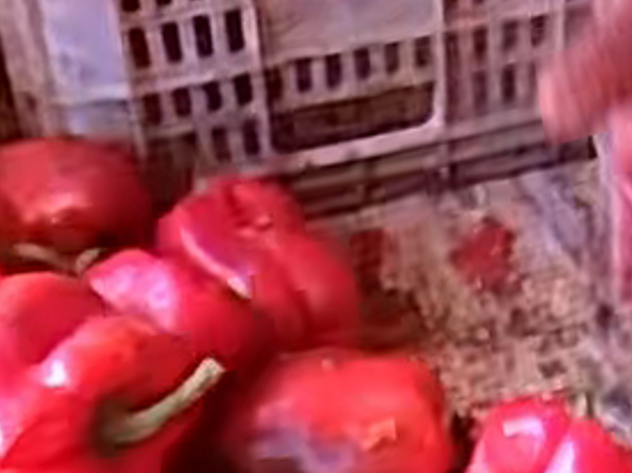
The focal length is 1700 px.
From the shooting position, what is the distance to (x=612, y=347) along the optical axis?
0.885m

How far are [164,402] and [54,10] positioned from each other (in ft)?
0.770

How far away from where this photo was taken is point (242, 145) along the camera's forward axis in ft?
3.131

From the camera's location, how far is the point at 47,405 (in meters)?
0.678

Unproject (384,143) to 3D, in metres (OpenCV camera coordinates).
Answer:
(0.039, -0.053, 0.962)

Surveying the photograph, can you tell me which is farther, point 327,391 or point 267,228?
point 267,228

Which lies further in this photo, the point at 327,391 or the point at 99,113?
the point at 99,113

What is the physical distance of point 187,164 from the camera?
949 mm

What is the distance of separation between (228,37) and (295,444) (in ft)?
0.759

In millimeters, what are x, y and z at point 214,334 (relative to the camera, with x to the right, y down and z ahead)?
(-45, 44, 768)

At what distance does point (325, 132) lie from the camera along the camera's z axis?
970mm

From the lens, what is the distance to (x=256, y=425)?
77.7 cm

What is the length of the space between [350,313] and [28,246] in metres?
0.164

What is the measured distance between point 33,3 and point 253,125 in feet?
0.495

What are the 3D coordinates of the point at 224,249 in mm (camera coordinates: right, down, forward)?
(-46, 6, 864)

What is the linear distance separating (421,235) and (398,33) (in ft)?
0.401

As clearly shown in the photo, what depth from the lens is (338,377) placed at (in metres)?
0.787

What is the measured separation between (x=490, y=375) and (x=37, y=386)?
0.288m

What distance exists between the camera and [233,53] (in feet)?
2.927

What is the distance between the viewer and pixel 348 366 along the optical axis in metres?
0.792
